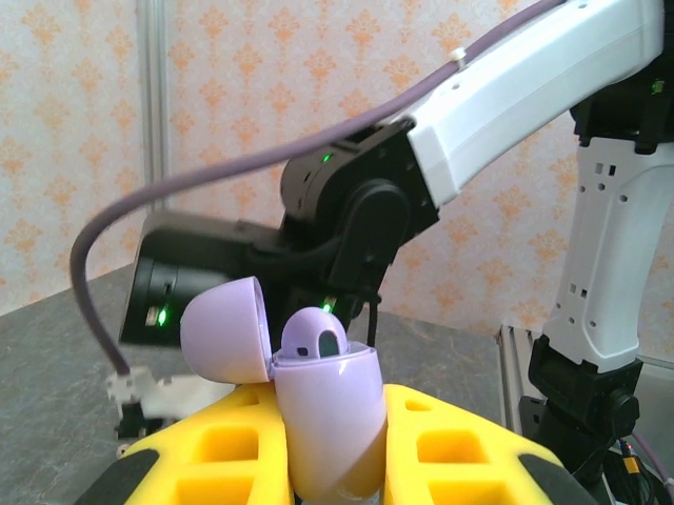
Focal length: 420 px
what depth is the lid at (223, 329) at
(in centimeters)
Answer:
7.4 centimeters.
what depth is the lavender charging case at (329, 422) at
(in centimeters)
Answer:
6.8 centimeters.
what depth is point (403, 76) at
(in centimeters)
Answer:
68.1 centimeters.
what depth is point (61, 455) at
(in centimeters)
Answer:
38.7 centimeters.
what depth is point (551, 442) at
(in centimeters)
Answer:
41.6 centimeters.
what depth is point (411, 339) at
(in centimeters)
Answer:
65.9 centimeters.
